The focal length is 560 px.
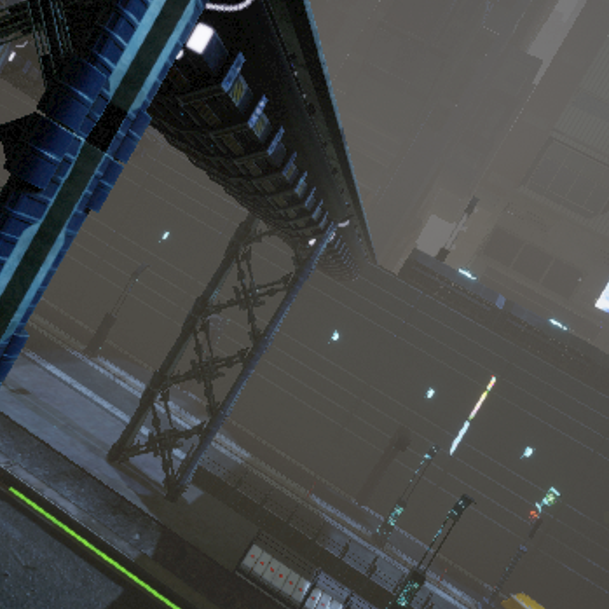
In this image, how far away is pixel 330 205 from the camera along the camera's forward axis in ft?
55.3

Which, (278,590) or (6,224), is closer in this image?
(6,224)

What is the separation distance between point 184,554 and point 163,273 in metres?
19.7

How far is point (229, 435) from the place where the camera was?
97.5 feet

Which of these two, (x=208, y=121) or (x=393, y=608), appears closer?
(x=208, y=121)

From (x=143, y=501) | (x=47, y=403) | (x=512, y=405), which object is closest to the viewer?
(x=143, y=501)

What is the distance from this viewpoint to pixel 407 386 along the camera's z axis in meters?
31.3

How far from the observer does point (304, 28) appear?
8.13 meters

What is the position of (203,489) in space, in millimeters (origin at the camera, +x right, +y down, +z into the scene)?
(-3952, 7275, 21826)

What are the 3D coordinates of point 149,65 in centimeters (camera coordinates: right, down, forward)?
(-172, -265, 628)

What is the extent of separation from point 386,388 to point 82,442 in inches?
669

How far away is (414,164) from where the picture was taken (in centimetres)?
4683

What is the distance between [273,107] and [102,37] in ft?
15.3

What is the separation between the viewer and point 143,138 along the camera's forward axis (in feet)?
108

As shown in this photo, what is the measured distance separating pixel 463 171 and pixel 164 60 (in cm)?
4632

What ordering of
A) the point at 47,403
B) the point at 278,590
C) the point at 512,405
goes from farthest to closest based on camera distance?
the point at 512,405, the point at 47,403, the point at 278,590

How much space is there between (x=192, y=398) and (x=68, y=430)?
39.6 feet

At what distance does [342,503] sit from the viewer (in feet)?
96.2

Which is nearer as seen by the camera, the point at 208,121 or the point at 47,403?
the point at 208,121

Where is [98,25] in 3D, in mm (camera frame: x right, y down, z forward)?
(-2003, -2717, 5519)

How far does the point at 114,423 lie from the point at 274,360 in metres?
11.3

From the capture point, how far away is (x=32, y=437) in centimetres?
1881

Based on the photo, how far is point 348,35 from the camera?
160 feet
